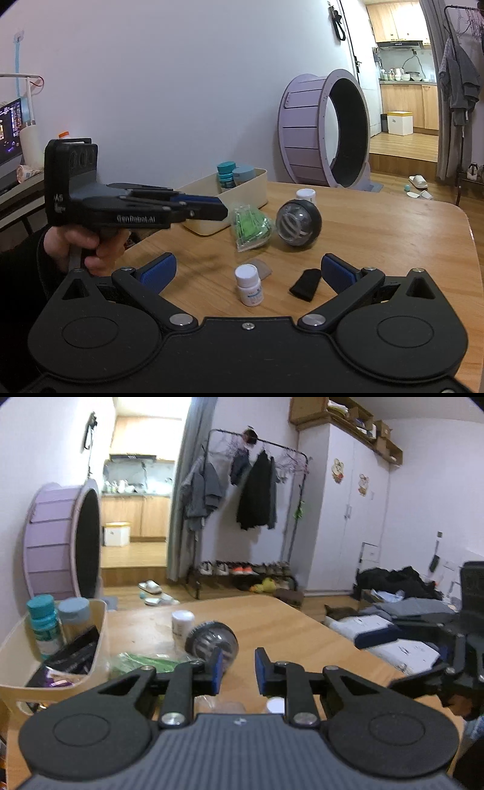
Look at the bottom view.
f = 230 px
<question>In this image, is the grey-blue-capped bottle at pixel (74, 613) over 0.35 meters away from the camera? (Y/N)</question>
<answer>N</answer>
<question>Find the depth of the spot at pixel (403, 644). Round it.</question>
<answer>About 58 centimeters</answer>
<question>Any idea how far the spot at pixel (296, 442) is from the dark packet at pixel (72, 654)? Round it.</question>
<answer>About 266 centimeters</answer>
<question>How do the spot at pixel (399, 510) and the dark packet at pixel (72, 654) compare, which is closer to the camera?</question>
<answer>The dark packet at pixel (72, 654)</answer>
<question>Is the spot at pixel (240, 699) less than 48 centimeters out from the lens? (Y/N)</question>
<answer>Y</answer>
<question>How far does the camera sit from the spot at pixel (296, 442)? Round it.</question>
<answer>About 199 centimeters</answer>
